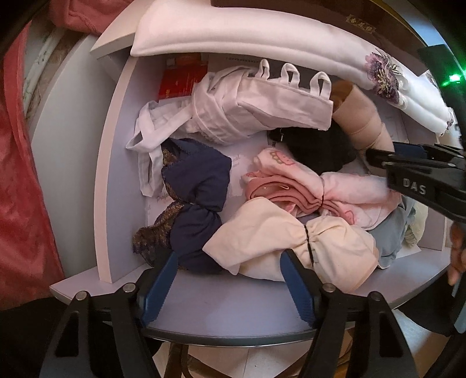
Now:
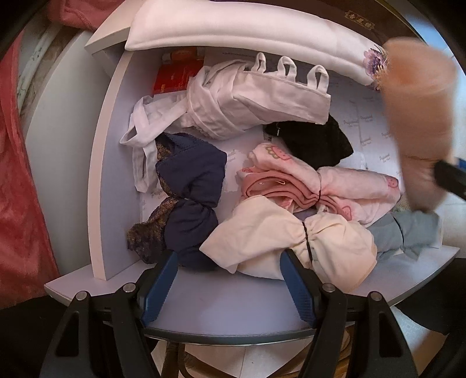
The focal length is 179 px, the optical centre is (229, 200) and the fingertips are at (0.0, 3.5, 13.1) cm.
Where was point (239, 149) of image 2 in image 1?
[243, 154]
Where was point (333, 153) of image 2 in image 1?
[336, 158]
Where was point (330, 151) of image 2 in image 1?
[333, 157]
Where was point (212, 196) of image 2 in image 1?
[217, 201]
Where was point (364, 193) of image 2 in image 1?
[366, 198]
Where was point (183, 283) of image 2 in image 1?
[187, 286]
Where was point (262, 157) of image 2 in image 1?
[266, 162]
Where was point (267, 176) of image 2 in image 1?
[271, 181]
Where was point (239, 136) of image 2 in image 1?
[243, 141]
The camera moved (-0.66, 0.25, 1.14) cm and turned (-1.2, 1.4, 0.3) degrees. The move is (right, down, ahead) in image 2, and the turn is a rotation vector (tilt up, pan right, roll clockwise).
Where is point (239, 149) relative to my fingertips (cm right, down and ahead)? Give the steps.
Match in image 1: (243, 154)
Lens distortion: small
Without the rotation = (243, 154) rotated by (1.2, -1.4, -0.3) degrees = (238, 150)
Parallax in x = 238 - 239 = -1 px, too small to triangulate
Depth by eye ≈ 18.0 cm
Right of the camera ≈ 1.0 cm
Down from the camera ≈ -5.3 cm
From the fingertips = (right, down, depth) - fingertips = (1.0, -5.3, 18.0) - (0.0, 3.5, 13.1) = (1.0, -8.8, 4.9) cm
Between the fingers? no
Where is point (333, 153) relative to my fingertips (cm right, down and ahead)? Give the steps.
Match in image 1: (336, 158)
Lens distortion: too large to triangulate
Depth by eye ≈ 16.1 cm
Right of the camera ≈ 11.0 cm
Down from the camera ≈ -5.0 cm
From the fingertips = (right, down, depth) - fingertips = (11.0, -5.0, 16.1) - (0.0, 3.5, 13.1) = (11.0, -8.5, 3.0) cm
Between the fingers? no
